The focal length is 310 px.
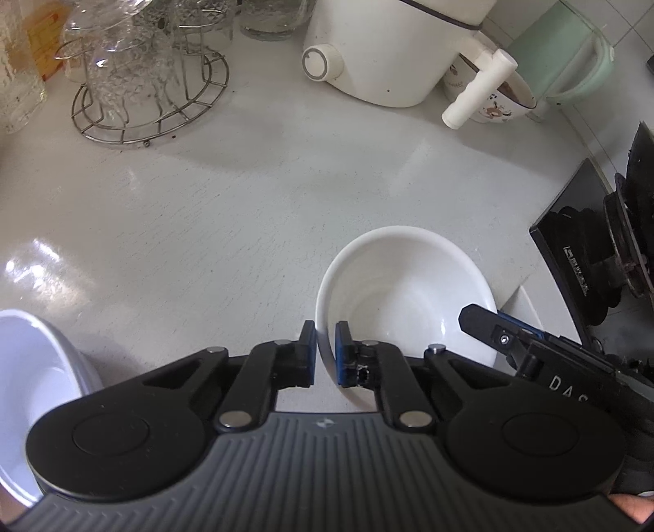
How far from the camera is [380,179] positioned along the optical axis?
26.8 cm

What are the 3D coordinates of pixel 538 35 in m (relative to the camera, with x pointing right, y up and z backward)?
(0.374, 0.393, -0.330)

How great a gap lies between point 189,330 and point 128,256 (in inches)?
2.77

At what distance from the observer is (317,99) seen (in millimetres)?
284

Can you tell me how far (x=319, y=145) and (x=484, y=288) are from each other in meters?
0.182

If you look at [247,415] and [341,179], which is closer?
[247,415]

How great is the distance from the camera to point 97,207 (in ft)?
0.616

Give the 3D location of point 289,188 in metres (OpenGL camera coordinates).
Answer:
(-0.029, 0.055, -0.239)

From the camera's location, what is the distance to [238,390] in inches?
2.79

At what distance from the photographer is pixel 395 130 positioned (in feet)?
0.982

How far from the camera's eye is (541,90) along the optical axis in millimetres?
386

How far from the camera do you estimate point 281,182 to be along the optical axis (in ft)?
0.782

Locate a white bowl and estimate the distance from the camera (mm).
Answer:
[408, 295], 208 mm

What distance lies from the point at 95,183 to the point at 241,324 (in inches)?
6.62

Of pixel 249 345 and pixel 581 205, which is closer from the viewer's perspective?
pixel 249 345

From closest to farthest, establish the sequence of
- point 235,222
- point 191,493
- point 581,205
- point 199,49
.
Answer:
point 191,493, point 235,222, point 199,49, point 581,205

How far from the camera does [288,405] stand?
183 mm

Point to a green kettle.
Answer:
(572, 61)

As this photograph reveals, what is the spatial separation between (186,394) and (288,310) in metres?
0.142
